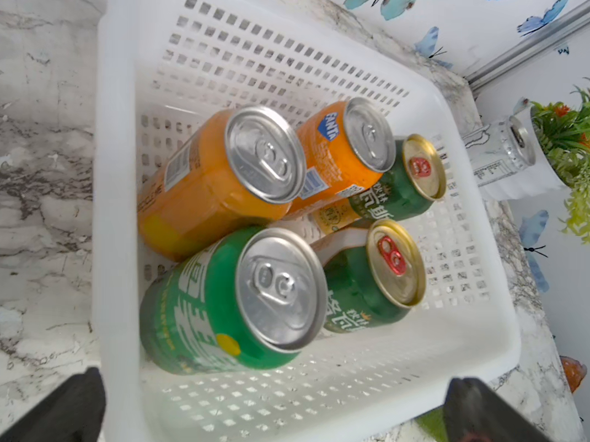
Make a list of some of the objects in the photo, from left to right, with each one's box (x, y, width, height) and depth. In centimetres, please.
- orange soda can: [137, 106, 168, 155], 18.6 cm
- green soda can: [140, 226, 186, 149], 16.5 cm
- green object: [140, 227, 157, 148], 17.6 cm
- orange soda can: [288, 98, 108, 120], 24.7 cm
- green soda can: [307, 134, 140, 101], 28.7 cm
- green soda can: [315, 219, 111, 114], 21.8 cm
- green object: [324, 246, 86, 87], 22.5 cm
- green object: [348, 162, 87, 58], 28.9 cm

